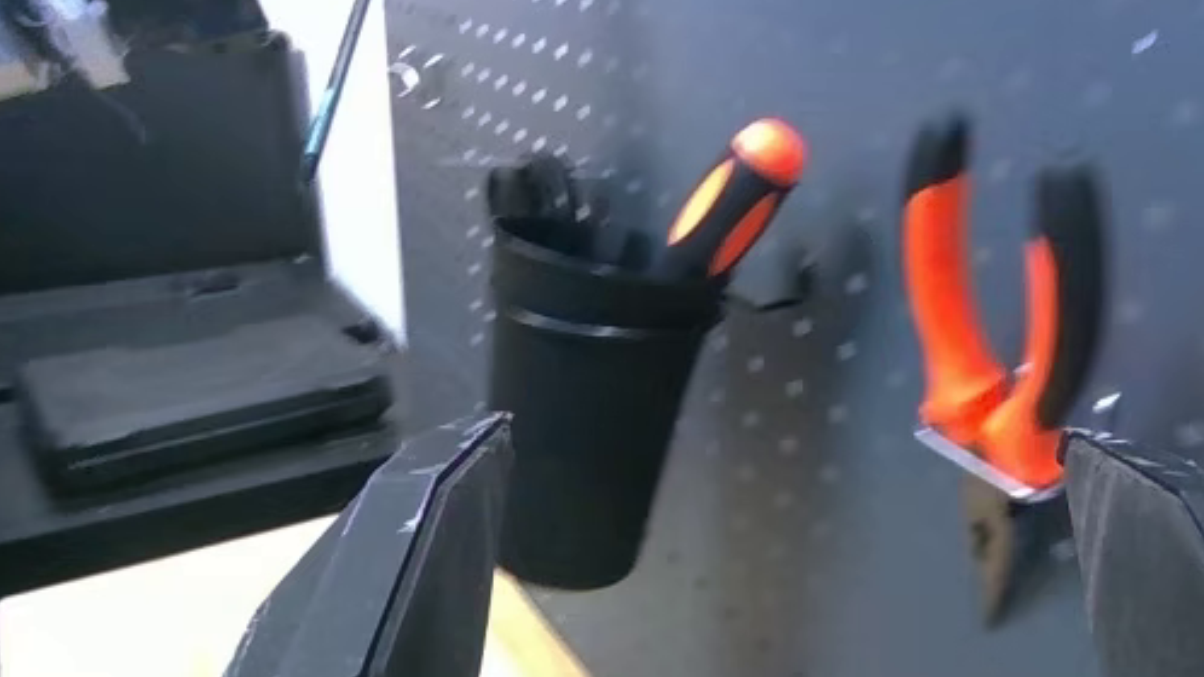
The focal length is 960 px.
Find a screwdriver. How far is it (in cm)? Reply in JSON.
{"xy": [750, 182], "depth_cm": 28.8}
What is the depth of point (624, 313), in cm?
29.5
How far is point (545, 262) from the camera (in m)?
0.292
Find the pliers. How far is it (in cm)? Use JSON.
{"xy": [997, 419], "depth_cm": 24.2}
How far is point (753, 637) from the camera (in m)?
0.424
